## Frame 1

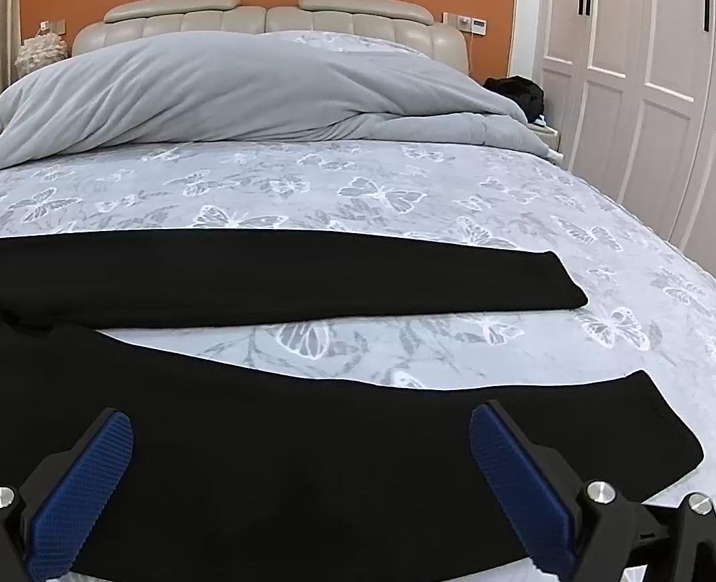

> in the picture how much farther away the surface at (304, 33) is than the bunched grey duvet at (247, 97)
about 0.572m
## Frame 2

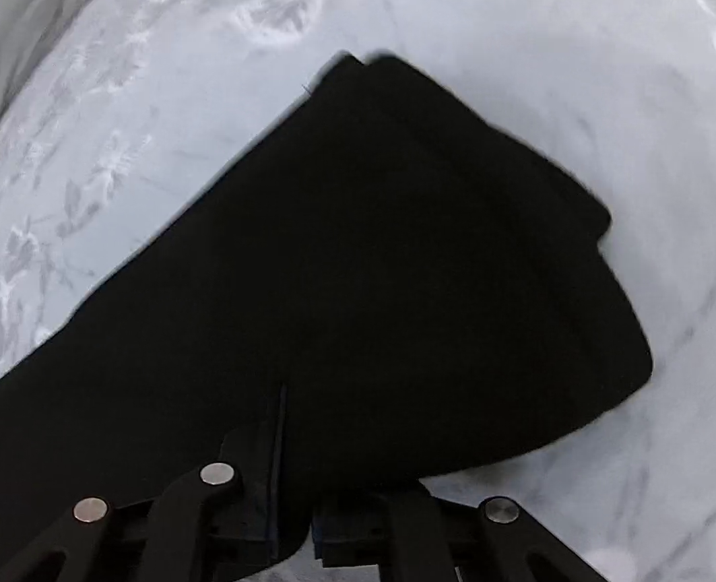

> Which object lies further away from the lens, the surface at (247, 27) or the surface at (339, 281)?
the surface at (247, 27)
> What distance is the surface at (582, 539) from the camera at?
about 0.078m
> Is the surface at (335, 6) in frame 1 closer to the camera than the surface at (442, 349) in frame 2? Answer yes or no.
no
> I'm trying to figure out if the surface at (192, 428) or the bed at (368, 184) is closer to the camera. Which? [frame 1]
the surface at (192, 428)
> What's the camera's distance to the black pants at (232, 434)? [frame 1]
about 0.245m
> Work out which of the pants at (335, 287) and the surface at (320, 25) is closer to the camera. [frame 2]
the pants at (335, 287)
